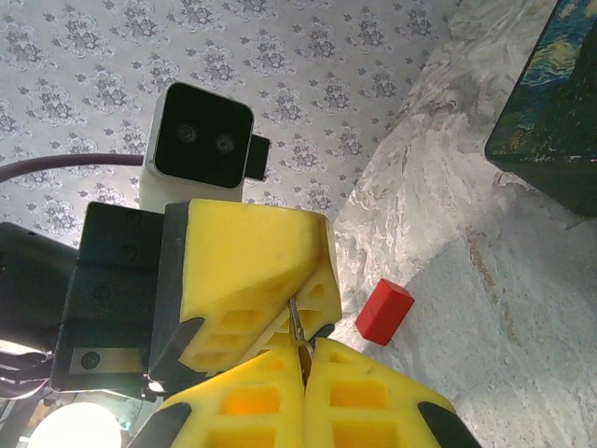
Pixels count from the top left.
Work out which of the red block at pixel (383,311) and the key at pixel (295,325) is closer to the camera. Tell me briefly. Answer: Closer: the key
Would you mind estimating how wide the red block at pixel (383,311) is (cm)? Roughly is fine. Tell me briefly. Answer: Around 4 cm, I'd say.
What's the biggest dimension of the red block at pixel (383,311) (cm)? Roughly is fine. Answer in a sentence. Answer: It's about 7 cm long.
